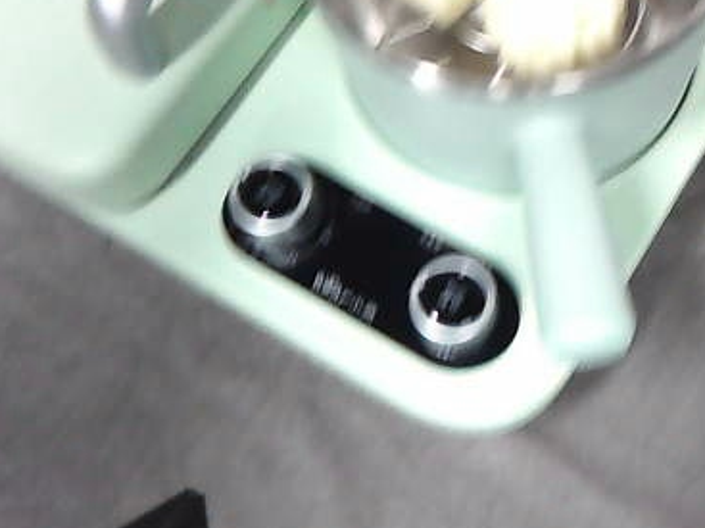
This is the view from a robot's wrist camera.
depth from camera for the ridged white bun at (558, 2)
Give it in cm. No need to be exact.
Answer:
31 cm
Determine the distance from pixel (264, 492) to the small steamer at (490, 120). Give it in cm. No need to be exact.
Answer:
19 cm
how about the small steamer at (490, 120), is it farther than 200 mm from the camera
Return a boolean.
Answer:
True
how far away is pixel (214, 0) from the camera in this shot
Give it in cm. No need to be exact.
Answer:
36 cm
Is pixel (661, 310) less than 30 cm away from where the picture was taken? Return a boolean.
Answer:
False
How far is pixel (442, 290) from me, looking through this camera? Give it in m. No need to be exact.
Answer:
0.32 m
